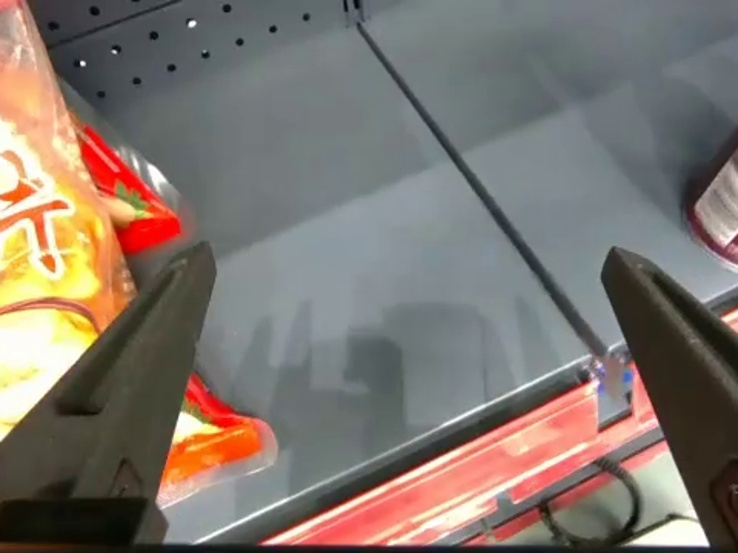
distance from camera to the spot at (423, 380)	22.9 centimetres
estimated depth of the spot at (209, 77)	35.2 centimetres
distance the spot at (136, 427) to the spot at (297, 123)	26.6 centimetres
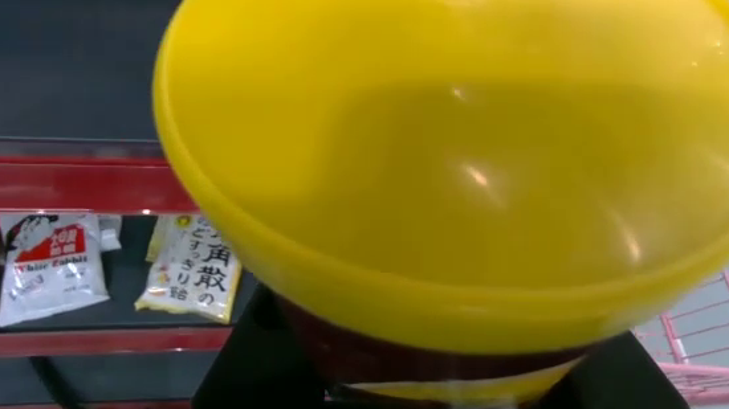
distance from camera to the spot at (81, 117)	27.2 centimetres
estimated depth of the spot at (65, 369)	94.7 centimetres
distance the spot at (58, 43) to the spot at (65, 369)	90.0 centimetres
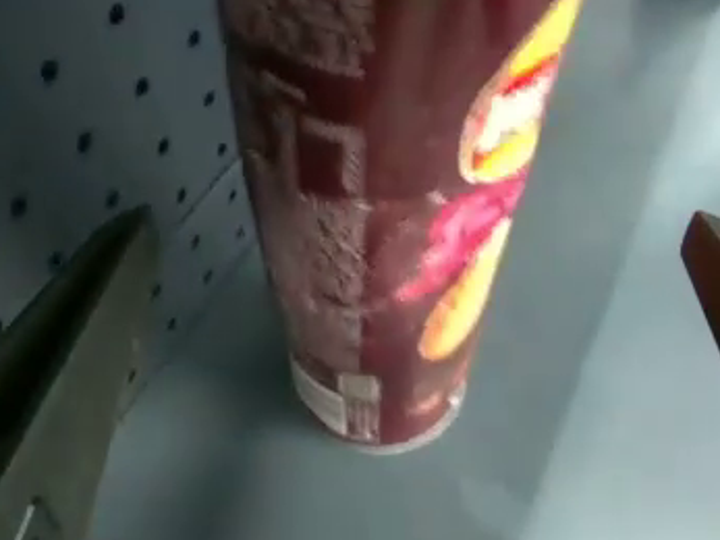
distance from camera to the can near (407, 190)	13.2 centimetres
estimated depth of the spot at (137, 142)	21.0 centimetres
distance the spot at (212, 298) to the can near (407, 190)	17.6 centimetres
